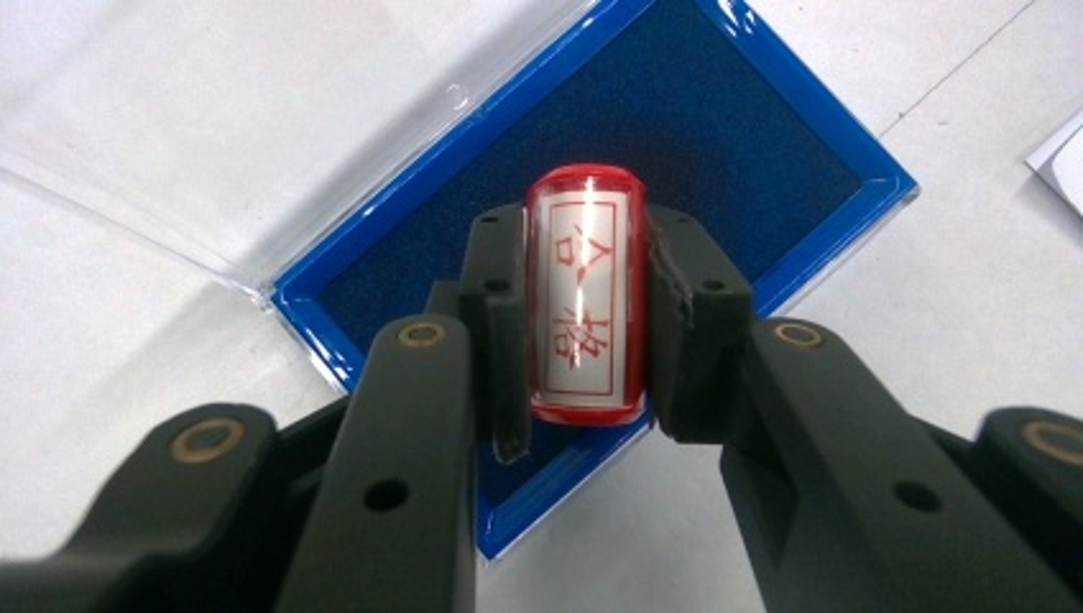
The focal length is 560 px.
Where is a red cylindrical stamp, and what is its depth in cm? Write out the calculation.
Position in the image: (583, 200)
Endpoints: (586, 164), (586, 422)
Size in pixels = 422 − 164 = 258 px
Real size ≈ 4.8 cm
Depth = focal length × real size ÷ size in pixels = 560 × 4.8 ÷ 258 = 10.4 cm
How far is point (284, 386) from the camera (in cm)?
14.5
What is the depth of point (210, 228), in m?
0.147
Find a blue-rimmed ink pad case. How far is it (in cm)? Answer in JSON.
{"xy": [667, 93], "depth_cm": 13.2}
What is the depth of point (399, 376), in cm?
7.1
